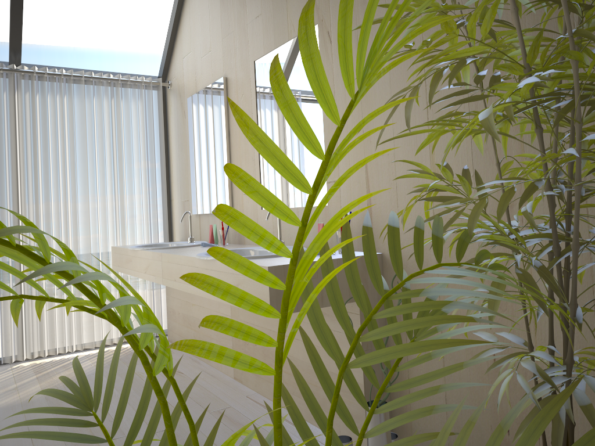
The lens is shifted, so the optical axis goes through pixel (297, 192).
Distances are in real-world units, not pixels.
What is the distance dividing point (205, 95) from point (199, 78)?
0.71ft

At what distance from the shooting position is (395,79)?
200 centimetres

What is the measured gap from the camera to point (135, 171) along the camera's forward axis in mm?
4079

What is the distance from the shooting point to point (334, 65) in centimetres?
233

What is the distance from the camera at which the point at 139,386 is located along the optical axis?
2.97 metres

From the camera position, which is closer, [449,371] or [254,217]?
[449,371]

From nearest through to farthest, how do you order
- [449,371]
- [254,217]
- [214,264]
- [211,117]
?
1. [449,371]
2. [214,264]
3. [254,217]
4. [211,117]

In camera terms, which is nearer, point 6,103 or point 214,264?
point 214,264

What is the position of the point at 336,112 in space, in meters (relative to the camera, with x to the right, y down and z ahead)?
(0.03, -0.06, 0.38)

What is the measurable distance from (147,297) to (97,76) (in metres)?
1.75

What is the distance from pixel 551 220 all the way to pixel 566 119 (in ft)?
0.71

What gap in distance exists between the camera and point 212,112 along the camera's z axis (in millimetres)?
3455

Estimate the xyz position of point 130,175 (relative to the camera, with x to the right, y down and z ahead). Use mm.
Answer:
(-1306, -133, 4021)

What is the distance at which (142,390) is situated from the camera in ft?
9.51

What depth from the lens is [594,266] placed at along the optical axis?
1377 mm

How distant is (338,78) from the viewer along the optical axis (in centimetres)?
231

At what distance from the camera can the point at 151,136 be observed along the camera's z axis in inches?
163

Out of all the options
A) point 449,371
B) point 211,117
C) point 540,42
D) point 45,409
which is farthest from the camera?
point 211,117

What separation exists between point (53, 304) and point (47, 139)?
1178mm

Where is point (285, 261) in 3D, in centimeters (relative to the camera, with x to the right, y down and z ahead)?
(-5, 26, 195)

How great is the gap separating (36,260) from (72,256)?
0.15 ft

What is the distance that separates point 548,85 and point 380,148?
3.89 ft

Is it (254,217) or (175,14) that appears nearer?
(254,217)
